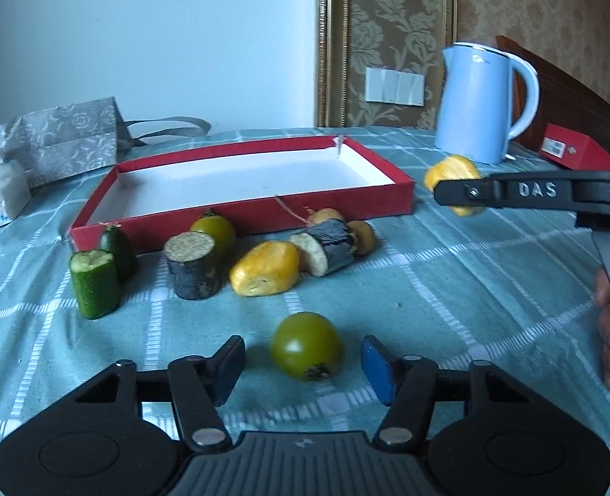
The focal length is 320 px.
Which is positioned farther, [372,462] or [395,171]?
[395,171]

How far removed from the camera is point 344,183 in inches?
14.61

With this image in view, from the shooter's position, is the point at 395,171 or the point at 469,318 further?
the point at 395,171

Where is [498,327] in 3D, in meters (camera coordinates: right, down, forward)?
(0.128, 0.051, 0.177)

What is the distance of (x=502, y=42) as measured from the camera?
0.742 metres

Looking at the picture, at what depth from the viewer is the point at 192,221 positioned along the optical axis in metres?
0.239

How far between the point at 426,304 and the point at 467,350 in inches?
1.77

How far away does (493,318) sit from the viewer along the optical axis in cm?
18.5

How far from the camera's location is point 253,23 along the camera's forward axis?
2.070 feet

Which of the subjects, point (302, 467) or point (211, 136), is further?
point (211, 136)

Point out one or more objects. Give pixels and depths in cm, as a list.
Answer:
- smooth pale-blue kettle (483, 104): 48.7 cm
- dark-skinned cylinder (194, 266): 18.6 cm
- patterned grey bag (58, 138): 38.6 cm
- worktop (456, 289): 21.2 cm
- glossy green tomato (215, 232): 22.4 cm
- shallow red cardboard box (247, 221): 25.9 cm

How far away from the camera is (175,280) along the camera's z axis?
192 millimetres

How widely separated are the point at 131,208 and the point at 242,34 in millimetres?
578

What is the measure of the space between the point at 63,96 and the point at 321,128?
664 mm

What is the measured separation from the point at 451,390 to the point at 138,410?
9.2 cm

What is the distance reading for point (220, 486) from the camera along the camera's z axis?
0.140 feet

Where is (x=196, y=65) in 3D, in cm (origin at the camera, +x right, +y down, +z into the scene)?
(-25.9, -44.6, 65.1)

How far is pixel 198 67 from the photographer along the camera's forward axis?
65.5 centimetres
